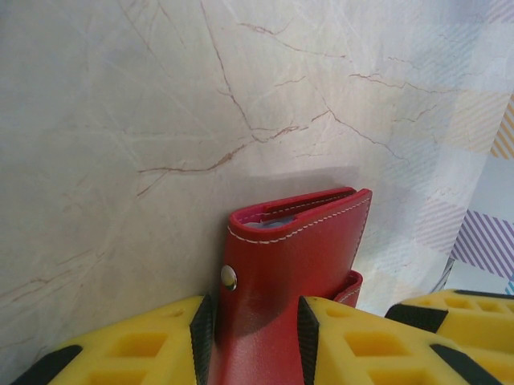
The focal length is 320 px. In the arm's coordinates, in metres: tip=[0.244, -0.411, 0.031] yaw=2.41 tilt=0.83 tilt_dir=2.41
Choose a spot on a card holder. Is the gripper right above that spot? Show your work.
Card holder: at (297, 241)
Spot straight below the gripper: (255, 312)
Gap right in the image ≈ 0.011 m
Gap up in the image ≈ 0.022 m
Image right, in the arm's axes = (cos(yaw), sin(yaw)) = (cos(2.41), sin(2.41)) = (-0.744, 0.668)
Image up, in the arm's axes = (-sin(yaw), cos(yaw)) = (-0.668, -0.744)
Move = gap right × image right + gap up × image up = 0.011 × (-0.744, 0.668) + 0.022 × (-0.668, -0.744) = (-0.023, -0.009) m
Target = tip + move = (0.244, -0.411) + (-0.023, -0.009) = (0.221, -0.420) m
Distance to move = √((-0.023)² + (-0.009)²) = 0.025 m
Lined up (within 0.02 m)? 0.025 ≥ 0.02, so no
